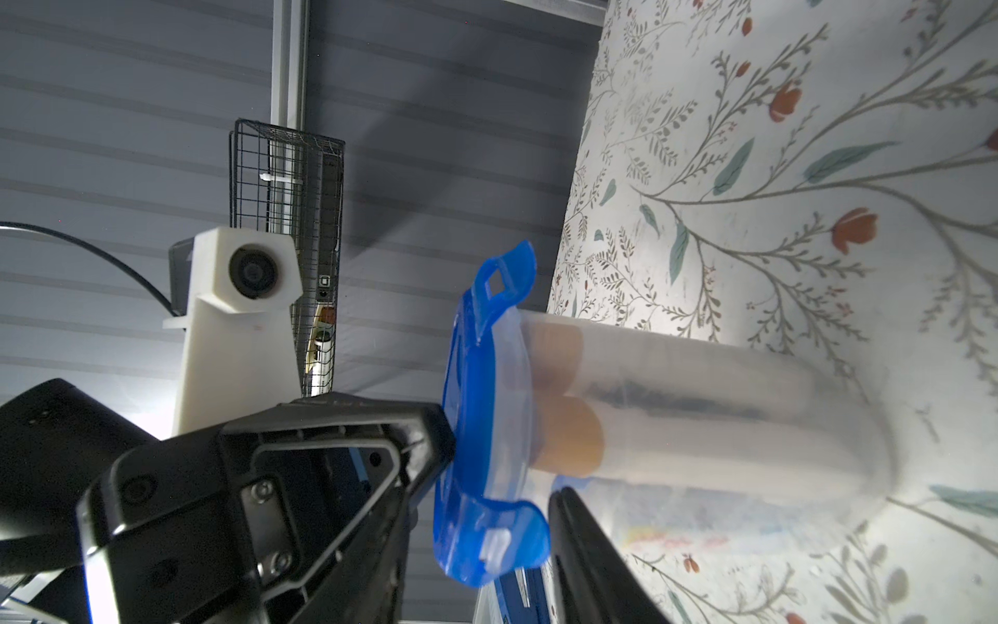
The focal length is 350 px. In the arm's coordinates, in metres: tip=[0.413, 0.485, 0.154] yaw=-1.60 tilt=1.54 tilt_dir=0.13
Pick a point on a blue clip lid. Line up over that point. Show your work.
Blue clip lid: pixel (469, 411)
Spot straight below the gripper: (620, 522)
Offset right in the image ≈ 0.018 m (measured parallel to the ground, though from here the point appears left of the landing spot)
Offset up in the image ≈ 0.015 m
Image right, in the arm's axes = (cos(yaw), sin(yaw)) = (cos(-1.60), sin(-1.60)) = (-0.029, -1.000)
Image up, in the arm's axes = (-sin(yaw), cos(yaw)) = (1.000, -0.029)
Move = offset right × image right + offset up × image up = 0.018 × (-0.029, -1.000) + 0.015 × (1.000, -0.029) = (0.014, -0.018) m
Goal = tip + move = (0.413, 0.485) + (0.014, -0.018) = (0.427, 0.467) m
Length of the move = √(0.014² + (-0.018)²) = 0.023 m
Lined up already (within 0.02 m)? 0.023 ≥ 0.02, so no
